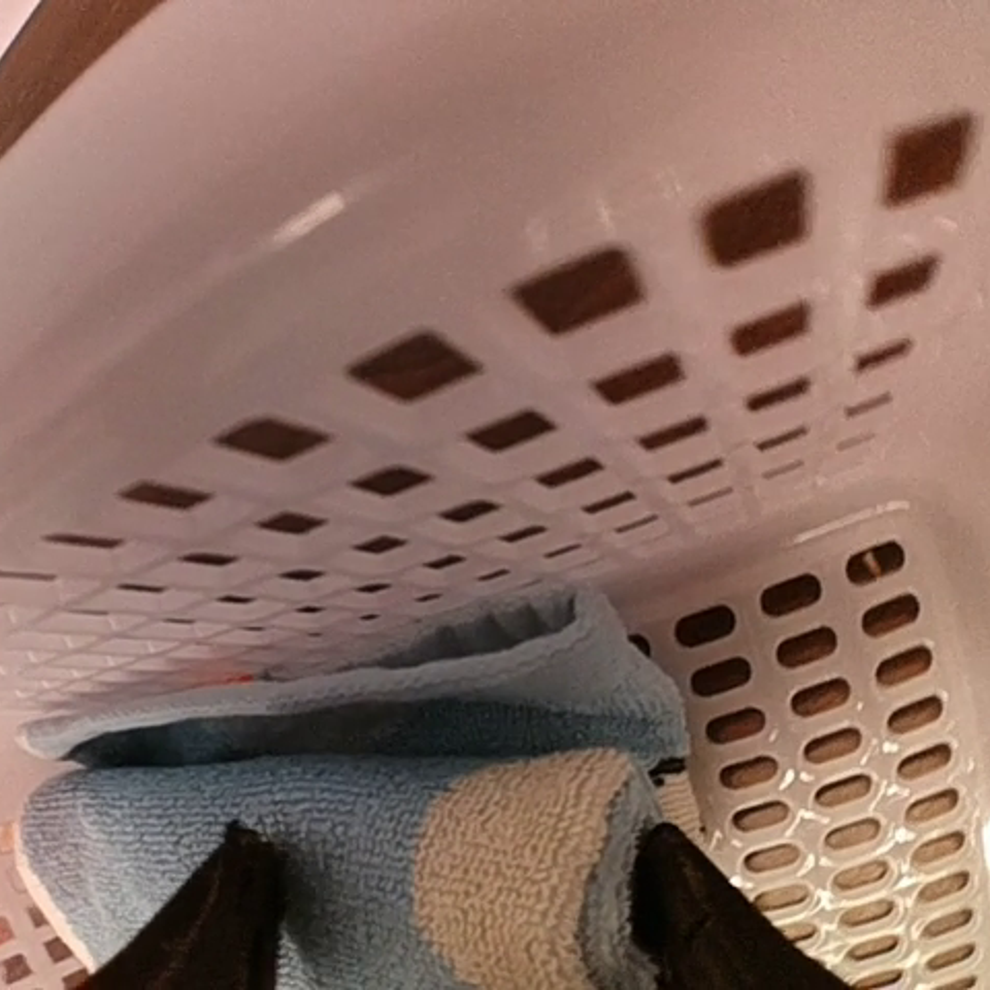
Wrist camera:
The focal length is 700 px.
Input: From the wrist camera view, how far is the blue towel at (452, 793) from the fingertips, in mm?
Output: 24 mm
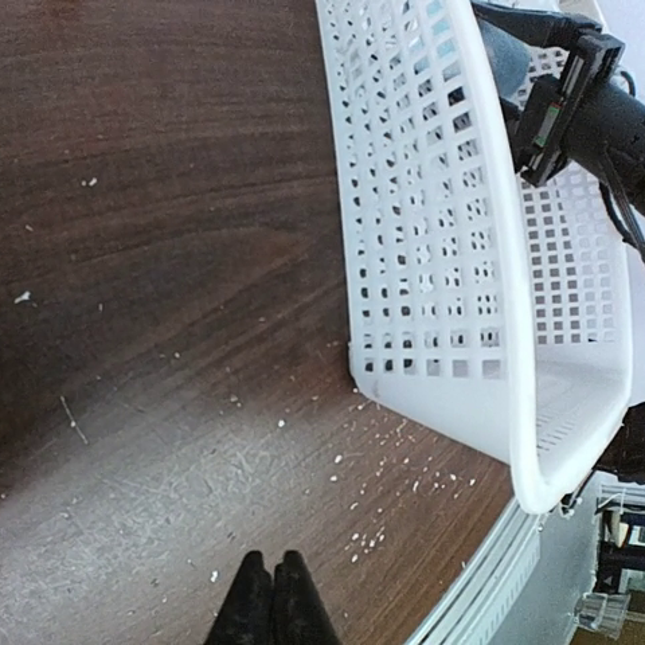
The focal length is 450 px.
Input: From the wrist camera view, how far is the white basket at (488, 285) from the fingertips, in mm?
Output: 100 mm
